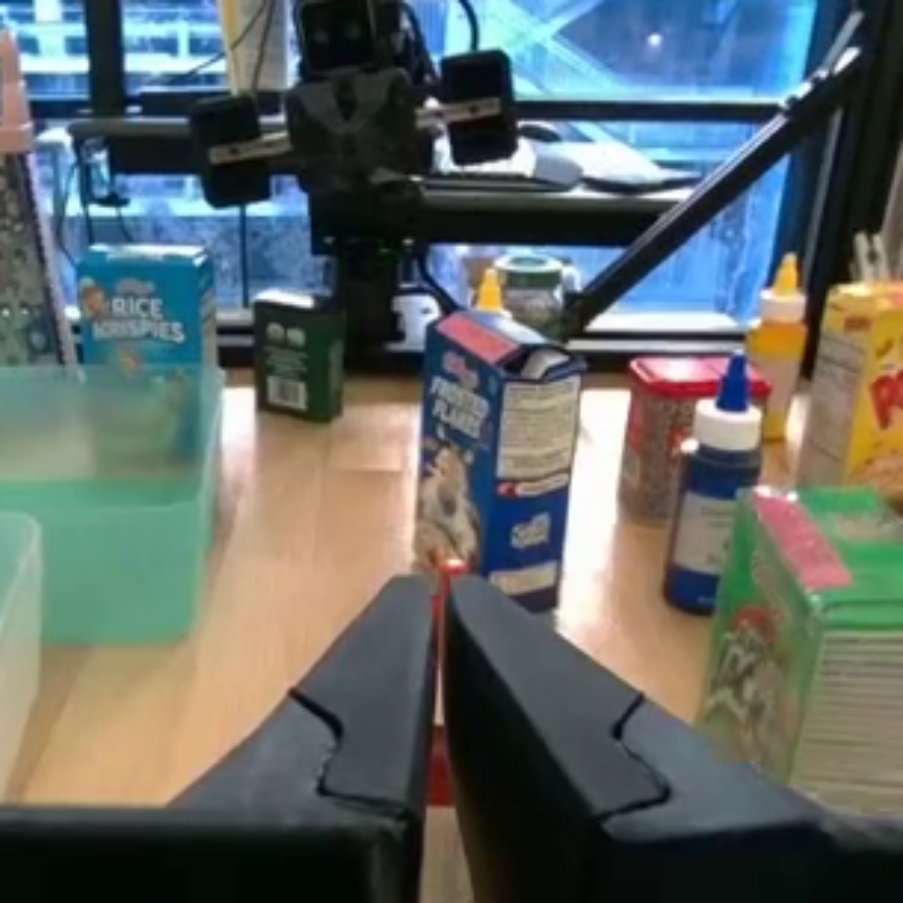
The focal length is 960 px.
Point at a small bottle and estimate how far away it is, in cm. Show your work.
Location: (723, 445)
Opposite edges: (699, 614), (735, 356)
Span in pixels = √((735 - 699)² + (614 - 356)²) = 260 px
Real span ≈ 11.8 cm
Depth = focal length × real span / span in pixels = 960 × 11.8 / 260 = 43.6 cm
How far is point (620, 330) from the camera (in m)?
0.803
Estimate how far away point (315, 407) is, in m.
0.649
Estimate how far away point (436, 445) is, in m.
0.446
